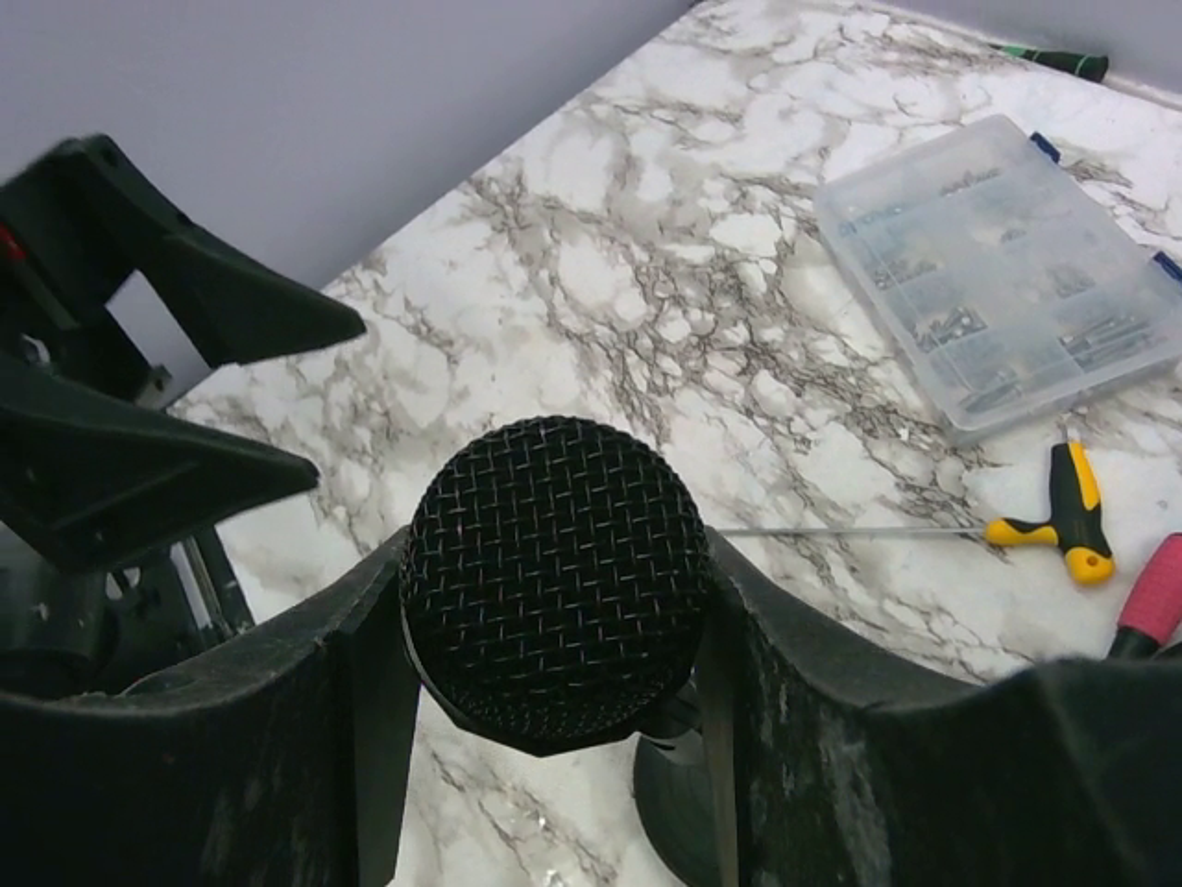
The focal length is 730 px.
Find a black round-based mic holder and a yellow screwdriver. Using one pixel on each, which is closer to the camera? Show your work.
Black round-based mic holder: at (556, 581), depth ≈ 11.9 cm
Yellow screwdriver: at (1073, 527), depth ≈ 36.2 cm
Compare the depths: 11.9 < 36.2
Closer to the camera: black round-based mic holder
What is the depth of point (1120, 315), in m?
0.381
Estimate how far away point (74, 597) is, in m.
0.406
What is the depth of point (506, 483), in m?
0.125
